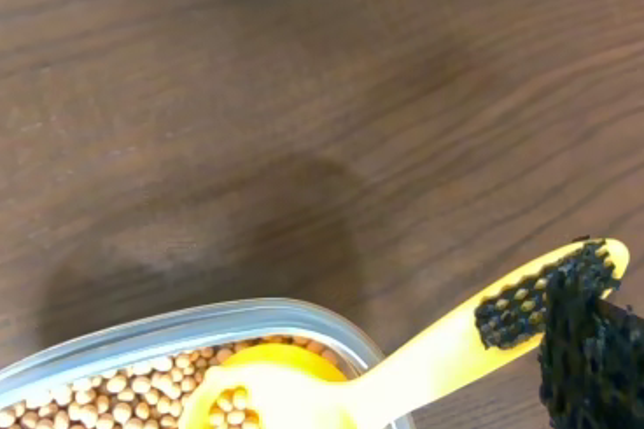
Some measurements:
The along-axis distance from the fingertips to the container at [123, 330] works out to 3.0 in.
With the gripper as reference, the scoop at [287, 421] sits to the right.
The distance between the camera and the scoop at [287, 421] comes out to 7.2 in.
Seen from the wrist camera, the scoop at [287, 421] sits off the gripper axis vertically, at 3.2 in down.
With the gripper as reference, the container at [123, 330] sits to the left.
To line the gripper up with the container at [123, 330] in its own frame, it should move 1.5 in left and 2.4 in down.
